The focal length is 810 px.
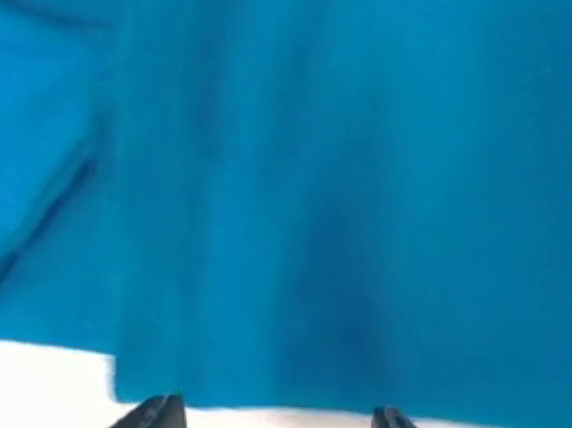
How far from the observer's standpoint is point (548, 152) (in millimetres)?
198

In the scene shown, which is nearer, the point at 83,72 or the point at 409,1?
the point at 409,1

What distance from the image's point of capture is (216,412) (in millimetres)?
233

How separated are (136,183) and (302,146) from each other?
0.044 meters

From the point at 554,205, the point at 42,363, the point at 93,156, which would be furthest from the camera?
the point at 42,363

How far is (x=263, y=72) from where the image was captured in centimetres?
21.2

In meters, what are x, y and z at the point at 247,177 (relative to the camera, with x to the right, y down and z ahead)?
(-0.010, -0.009, 0.212)

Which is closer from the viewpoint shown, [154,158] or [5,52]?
[154,158]

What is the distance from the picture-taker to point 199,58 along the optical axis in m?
0.212

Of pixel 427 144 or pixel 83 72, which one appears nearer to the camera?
pixel 427 144

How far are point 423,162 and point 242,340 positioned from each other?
0.066 meters

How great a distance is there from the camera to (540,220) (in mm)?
198

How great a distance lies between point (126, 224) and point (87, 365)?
0.056 metres

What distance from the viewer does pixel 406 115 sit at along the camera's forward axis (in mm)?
207

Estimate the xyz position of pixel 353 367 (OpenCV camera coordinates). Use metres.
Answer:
(0.018, 0.040, 0.208)

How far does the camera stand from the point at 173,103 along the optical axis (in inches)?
8.31

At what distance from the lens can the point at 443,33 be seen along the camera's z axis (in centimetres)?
20.4

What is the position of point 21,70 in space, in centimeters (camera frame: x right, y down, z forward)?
(-7.3, -3.9, 23.1)

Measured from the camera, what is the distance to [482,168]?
20.2 centimetres

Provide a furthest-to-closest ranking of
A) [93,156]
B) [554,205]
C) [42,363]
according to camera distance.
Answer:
1. [42,363]
2. [93,156]
3. [554,205]

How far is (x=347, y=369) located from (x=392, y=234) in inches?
1.46

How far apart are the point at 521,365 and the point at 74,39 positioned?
14.8 cm
